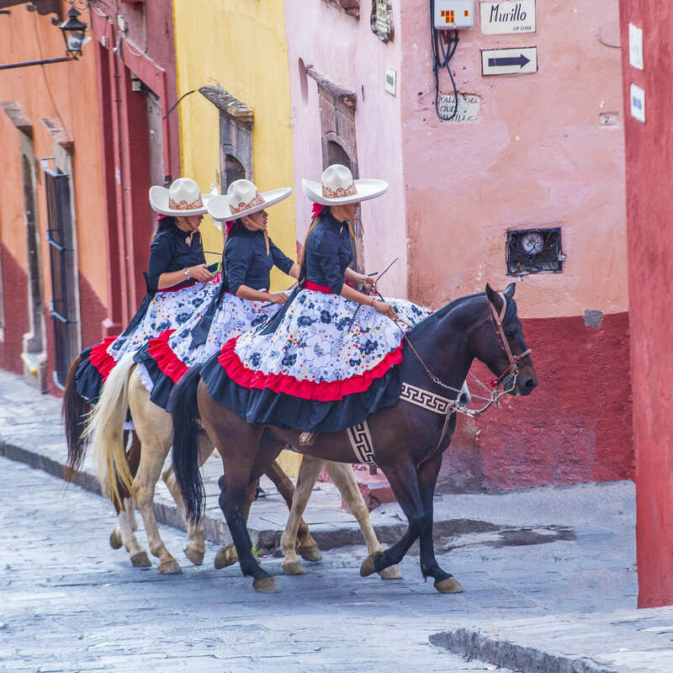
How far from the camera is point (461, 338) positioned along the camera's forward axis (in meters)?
16.3

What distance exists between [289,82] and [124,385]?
22.0 feet

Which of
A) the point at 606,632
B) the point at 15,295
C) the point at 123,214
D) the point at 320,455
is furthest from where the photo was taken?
the point at 15,295

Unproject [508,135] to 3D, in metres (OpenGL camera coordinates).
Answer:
(1.16, 1.36, -20.28)

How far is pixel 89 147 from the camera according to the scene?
36.7 m

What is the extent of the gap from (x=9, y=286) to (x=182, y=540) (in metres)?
23.3

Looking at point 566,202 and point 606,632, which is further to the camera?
point 566,202

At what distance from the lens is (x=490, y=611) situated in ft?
52.3

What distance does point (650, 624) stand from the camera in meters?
11.9

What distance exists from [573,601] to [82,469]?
1153 cm

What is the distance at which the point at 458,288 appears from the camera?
20531 mm

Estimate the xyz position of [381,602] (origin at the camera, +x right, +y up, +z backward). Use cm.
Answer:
(25, -147, -1652)

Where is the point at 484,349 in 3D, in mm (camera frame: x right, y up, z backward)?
(795, -70, -16156)

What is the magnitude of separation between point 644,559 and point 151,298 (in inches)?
220

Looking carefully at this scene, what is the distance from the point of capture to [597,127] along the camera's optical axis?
66.9 feet

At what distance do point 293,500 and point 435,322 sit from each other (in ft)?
8.09

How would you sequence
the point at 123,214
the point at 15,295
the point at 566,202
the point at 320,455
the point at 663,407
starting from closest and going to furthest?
the point at 663,407 → the point at 320,455 → the point at 566,202 → the point at 123,214 → the point at 15,295

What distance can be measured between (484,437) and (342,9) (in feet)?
12.1

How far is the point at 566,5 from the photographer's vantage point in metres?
20.1

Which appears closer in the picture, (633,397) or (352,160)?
(633,397)

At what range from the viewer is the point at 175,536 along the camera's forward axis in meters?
22.0

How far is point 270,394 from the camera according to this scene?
16844 millimetres
